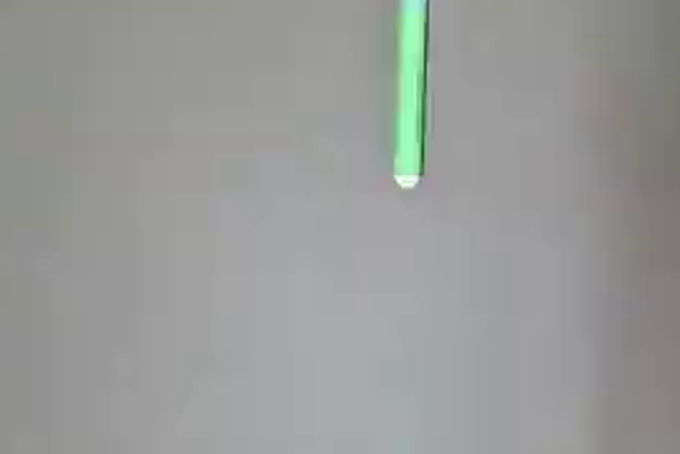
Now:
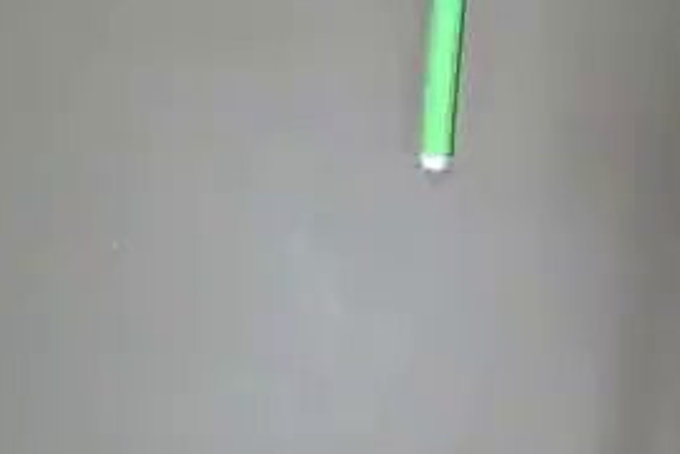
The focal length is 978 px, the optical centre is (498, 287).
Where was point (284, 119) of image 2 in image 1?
[273, 148]
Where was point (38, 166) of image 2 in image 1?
[57, 201]
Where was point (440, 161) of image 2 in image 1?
[411, 179]
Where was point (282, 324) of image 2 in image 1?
[278, 332]
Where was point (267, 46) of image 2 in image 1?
[255, 85]
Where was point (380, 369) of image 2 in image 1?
[367, 369]
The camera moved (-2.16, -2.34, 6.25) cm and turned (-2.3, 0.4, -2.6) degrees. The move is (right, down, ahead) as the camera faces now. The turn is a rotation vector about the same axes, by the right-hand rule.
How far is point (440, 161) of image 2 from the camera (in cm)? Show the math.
Same point in image 1: (411, 179)
Lens distortion: small
Without the rotation = (411, 179) rotated by (2.3, -0.4, 2.6) degrees = (410, 135)
Shift in x = 410 − 440 = -30 px
Pixels from centre = 410 − 498 = -88 px
Depth = (focal length × move right − pixels from centre × move ahead) ÷ shift = (978 × (-2.16) − (-88) × 6.25) ÷ (-30) = (-2112.48 − (-550)) ÷ (-30) = -1562.48 ÷ (-30) = 52.1 cm
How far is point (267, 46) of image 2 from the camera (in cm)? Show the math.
Same point in image 1: (255, 85)
Lens distortion: small
Without the rotation = (255, 85) rotated by (2.3, -0.4, 2.6) degrees = (256, 32)
Shift in y = 32 − 46 = -14 px
Pixels from centre = 32 − 287 = -255 px
Depth = (focal length × move down − pixels from centre × move ahead) ÷ shift = (978 × (-2.34) − (-255) × 6.25) ÷ (-14) = (-2288.52 − (-1593.75)) ÷ (-14) = -694.77 ÷ (-14) = 49.6 cm
